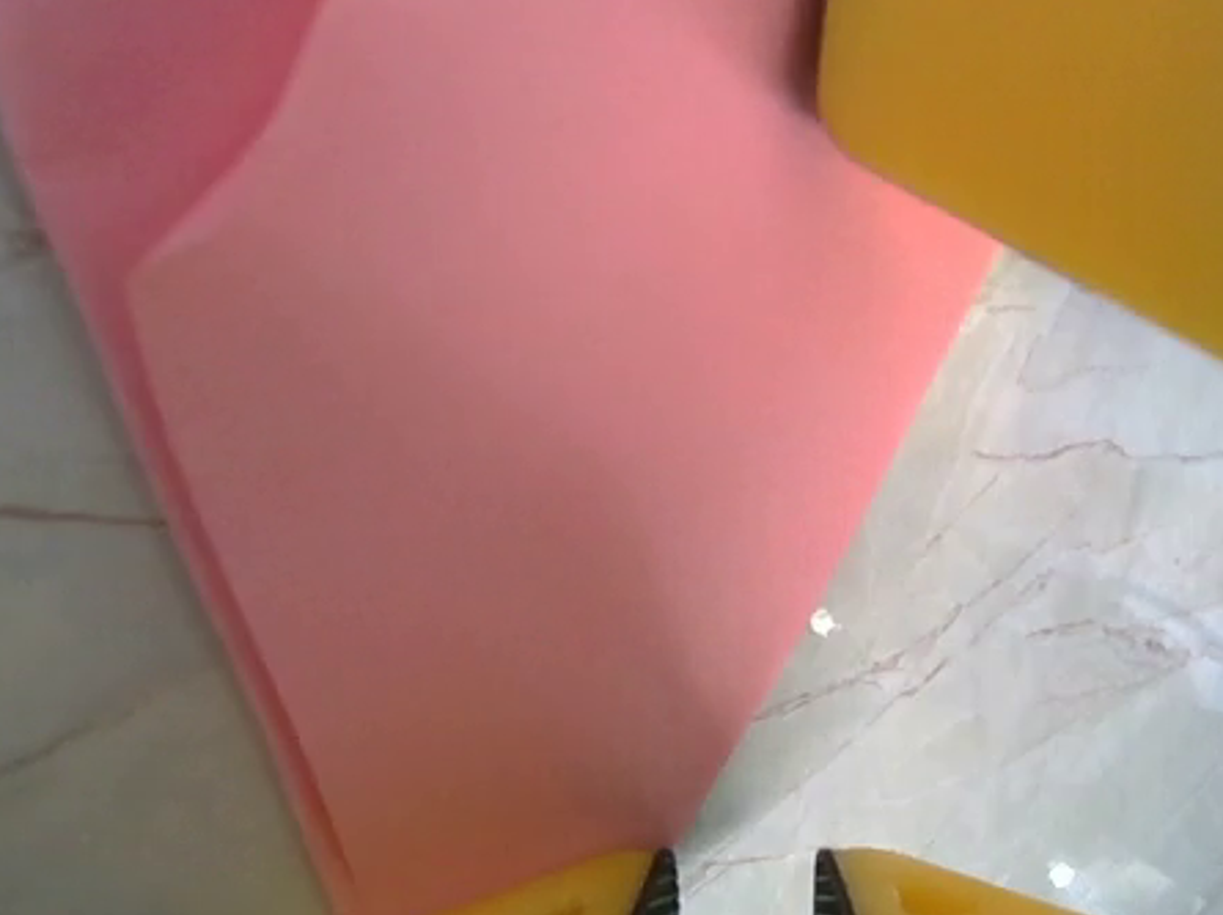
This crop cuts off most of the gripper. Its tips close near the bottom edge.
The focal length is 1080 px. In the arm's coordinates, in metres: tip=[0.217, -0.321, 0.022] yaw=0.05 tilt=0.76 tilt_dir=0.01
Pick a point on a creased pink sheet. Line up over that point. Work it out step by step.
Creased pink sheet: at (523, 347)
Spot straight below the gripper: (686, 866)
Offset right in the image ~ -0.012 m
Offset up in the image ~ 0.053 m
Image right, in the arm's axes = (cos(yaw), sin(yaw)) = (cos(0.05), sin(0.05)) = (0.999, 0.050)
Image up, in the arm's axes = (-sin(yaw), cos(yaw)) = (-0.050, 0.999)
Move = offset right * image right + offset up * image up = -0.012 * (0.999, 0.050) + 0.053 * (-0.050, 0.999) = (-0.015, 0.052) m
Target = tip + move = (0.217, -0.321) + (-0.015, 0.052) = (0.202, -0.269) m
Length of the move = sqrt((-0.015)**2 + 0.052**2) = 0.054 m
Lined up before the move (within 0.02 m)? 0.054 >= 0.02, so no
